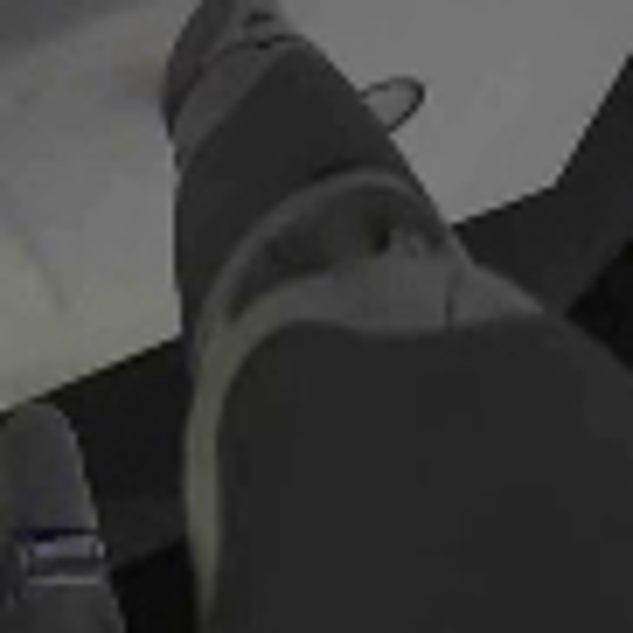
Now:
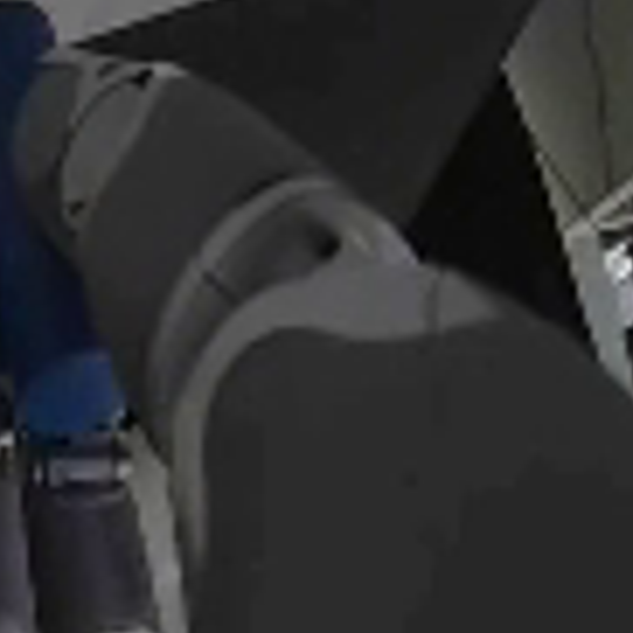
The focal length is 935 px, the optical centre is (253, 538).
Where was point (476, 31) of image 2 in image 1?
[604, 230]
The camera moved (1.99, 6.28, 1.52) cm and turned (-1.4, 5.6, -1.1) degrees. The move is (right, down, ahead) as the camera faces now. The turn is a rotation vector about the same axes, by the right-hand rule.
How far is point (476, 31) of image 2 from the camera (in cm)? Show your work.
In image 1: (604, 230)
Lens distortion: too large to triangulate
Depth: about 38.0 cm
